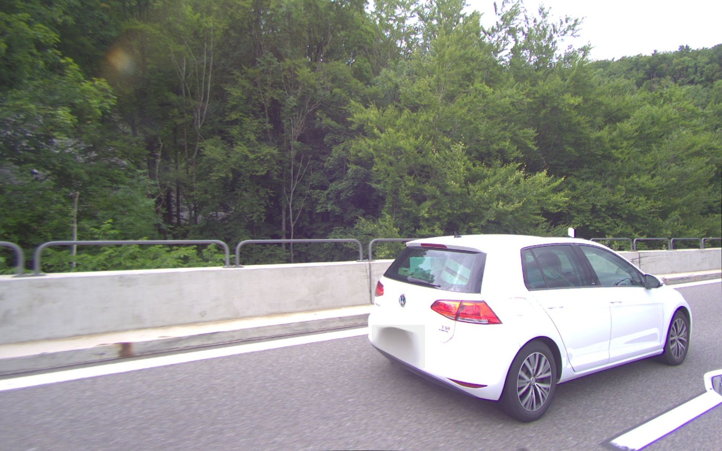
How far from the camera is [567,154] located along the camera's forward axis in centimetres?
2058

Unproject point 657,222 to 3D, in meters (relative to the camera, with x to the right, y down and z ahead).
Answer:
(13.50, -0.25, 17.03)

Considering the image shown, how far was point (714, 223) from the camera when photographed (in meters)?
18.9

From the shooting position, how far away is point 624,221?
16990 mm

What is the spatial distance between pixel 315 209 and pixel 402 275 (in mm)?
16909

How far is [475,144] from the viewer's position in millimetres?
14143

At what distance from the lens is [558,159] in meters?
20.1

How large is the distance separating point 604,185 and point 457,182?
9402 mm

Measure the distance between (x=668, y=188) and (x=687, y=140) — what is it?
418 centimetres

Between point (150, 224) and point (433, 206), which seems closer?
point (433, 206)

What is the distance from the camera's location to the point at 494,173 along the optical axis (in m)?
12.3

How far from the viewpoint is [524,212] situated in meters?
12.9

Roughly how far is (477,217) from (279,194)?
964cm

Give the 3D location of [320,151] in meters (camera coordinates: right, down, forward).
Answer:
(-2.36, -4.03, 20.19)

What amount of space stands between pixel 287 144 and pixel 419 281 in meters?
17.1

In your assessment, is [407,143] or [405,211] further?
[405,211]

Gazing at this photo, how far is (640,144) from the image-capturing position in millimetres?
21891

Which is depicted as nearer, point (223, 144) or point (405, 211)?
point (405, 211)

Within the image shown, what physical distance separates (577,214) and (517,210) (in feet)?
17.2

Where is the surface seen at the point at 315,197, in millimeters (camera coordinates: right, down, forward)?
(-2395, -1440, 18257)

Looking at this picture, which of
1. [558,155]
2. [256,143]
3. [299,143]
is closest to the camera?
[256,143]

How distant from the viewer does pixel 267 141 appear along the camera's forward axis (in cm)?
1777

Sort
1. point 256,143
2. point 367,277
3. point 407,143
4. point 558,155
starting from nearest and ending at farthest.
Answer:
point 367,277 < point 407,143 < point 256,143 < point 558,155
